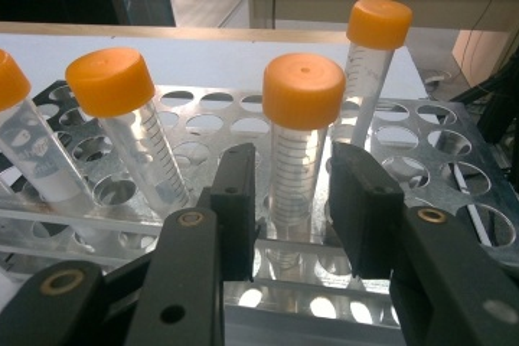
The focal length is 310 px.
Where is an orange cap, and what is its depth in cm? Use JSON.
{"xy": [108, 78], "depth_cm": 7.9}
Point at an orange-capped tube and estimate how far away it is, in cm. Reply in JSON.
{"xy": [379, 18], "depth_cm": 10.4}
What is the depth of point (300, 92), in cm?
6.7
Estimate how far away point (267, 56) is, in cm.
38.3
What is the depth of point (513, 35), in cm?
130.6
